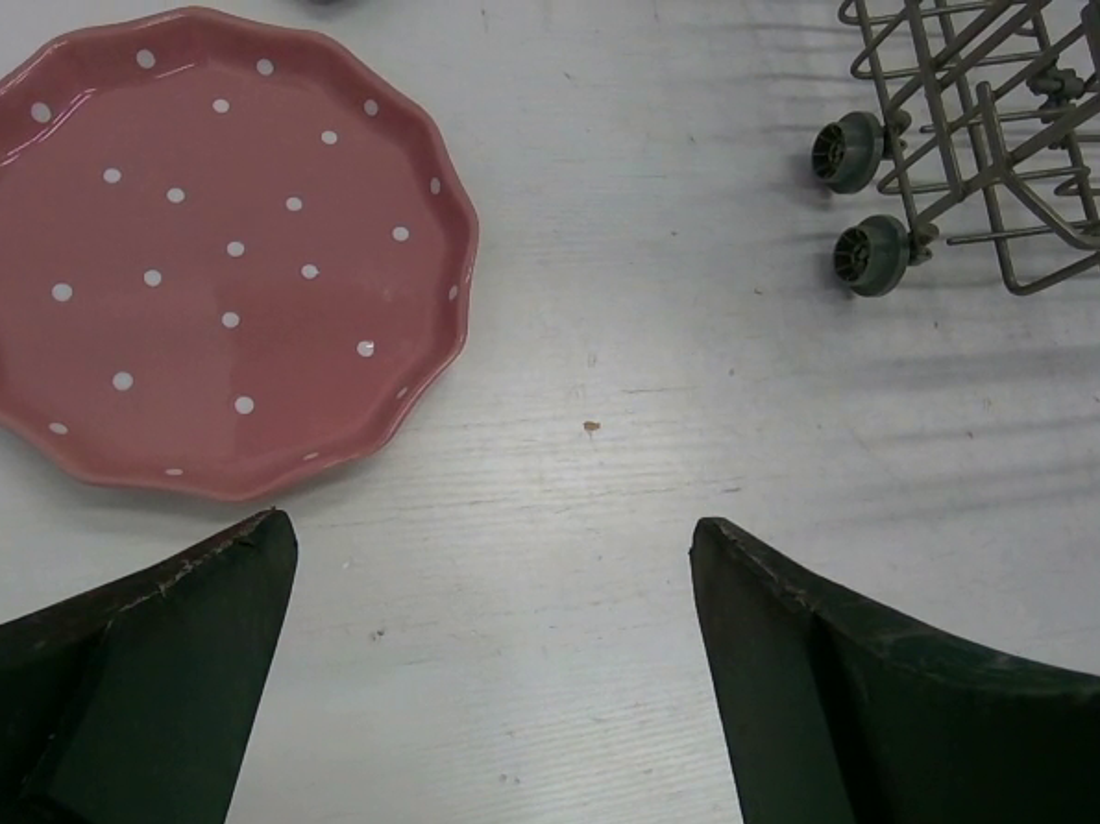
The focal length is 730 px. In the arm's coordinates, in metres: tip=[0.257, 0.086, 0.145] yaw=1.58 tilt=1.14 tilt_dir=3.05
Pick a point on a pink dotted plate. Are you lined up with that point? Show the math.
Pink dotted plate: pixel (209, 235)
Going straight down, the gripper lands at: (431, 577)
Error right in the image ~ -0.090 m
Error up in the image ~ 0.128 m
Image right, in the arm's axes = (cos(yaw), sin(yaw)) = (cos(1.58), sin(1.58)) = (-0.009, 1.000)
Image up, in the arm's axes = (-sin(yaw), cos(yaw)) = (-1.000, -0.009)
Move = error right * image right + error up * image up = -0.090 * (-0.009, 1.000) + 0.128 * (-1.000, -0.009) = (-0.127, -0.091) m
Goal = tip + move = (0.257, 0.086) + (-0.127, -0.091) = (0.130, -0.005) m
Length of the move = sqrt((-0.127)**2 + (-0.091)**2) = 0.156 m
Lined up (within 0.02 m)? 0.156 >= 0.02, so no
